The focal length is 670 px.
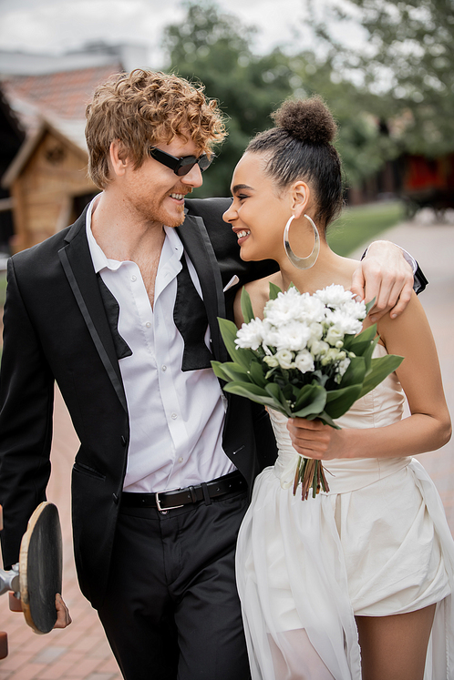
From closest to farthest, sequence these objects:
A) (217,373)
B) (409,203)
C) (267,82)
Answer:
(217,373), (267,82), (409,203)

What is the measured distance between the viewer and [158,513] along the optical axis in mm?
2533

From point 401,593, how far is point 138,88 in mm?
2068

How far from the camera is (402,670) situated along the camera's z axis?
86.2 inches

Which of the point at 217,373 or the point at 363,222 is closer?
the point at 217,373

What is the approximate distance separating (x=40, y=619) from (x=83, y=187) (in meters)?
6.27

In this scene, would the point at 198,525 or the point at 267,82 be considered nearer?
the point at 198,525

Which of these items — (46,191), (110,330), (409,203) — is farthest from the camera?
(409,203)

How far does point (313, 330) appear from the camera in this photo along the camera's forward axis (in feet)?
5.82

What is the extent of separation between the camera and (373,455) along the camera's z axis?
85.9 inches

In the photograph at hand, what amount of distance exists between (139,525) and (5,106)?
20620mm

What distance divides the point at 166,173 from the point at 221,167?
11.8 meters

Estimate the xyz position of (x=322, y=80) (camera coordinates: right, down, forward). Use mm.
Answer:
(2060, -5617, 14535)

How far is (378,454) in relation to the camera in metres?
2.19

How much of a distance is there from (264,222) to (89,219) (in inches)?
28.9

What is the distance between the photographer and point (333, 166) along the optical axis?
2.56m

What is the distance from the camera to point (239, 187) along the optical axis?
2.51 metres

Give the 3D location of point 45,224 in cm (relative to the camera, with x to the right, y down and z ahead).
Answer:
(-223, -142, 825)

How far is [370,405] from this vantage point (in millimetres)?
2310

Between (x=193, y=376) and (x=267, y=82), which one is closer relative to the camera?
(x=193, y=376)

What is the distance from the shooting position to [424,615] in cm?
225

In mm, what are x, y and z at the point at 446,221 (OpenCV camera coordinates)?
(10632, -5746, 32598)

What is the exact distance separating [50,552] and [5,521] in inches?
19.1
